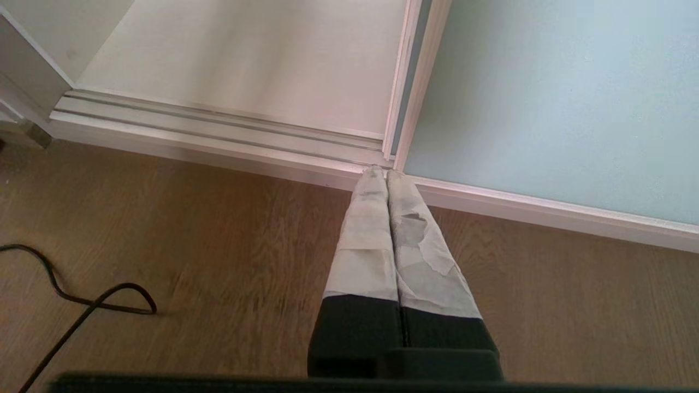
track position in the image: (218, 131)
wooden floor (x, y): (191, 245)
